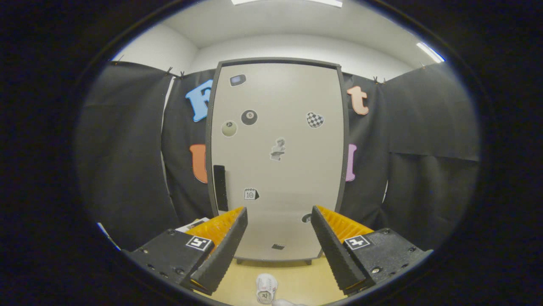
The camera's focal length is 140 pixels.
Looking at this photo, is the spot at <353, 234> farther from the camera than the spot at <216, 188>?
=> No.
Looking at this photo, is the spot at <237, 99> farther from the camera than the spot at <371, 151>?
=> No.
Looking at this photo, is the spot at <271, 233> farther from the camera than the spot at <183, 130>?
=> No.
